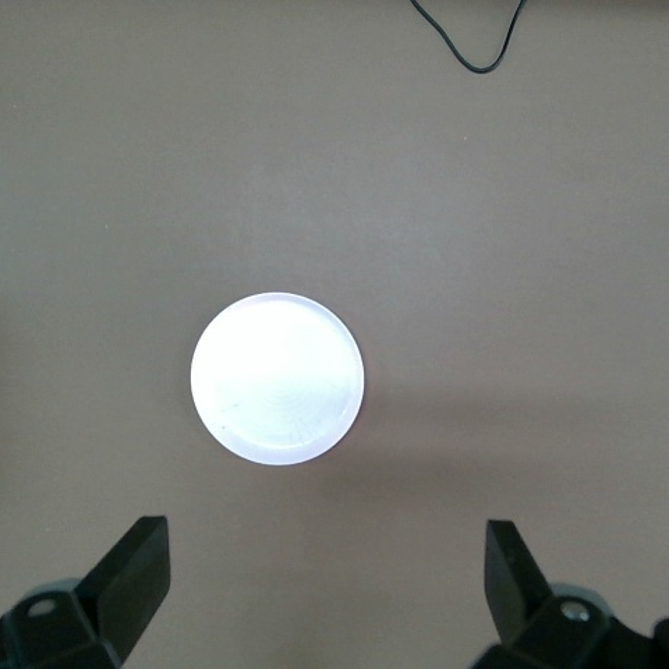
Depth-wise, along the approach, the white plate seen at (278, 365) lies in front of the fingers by 41.8 cm.
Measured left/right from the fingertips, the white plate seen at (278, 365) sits 8.1 cm to the left.
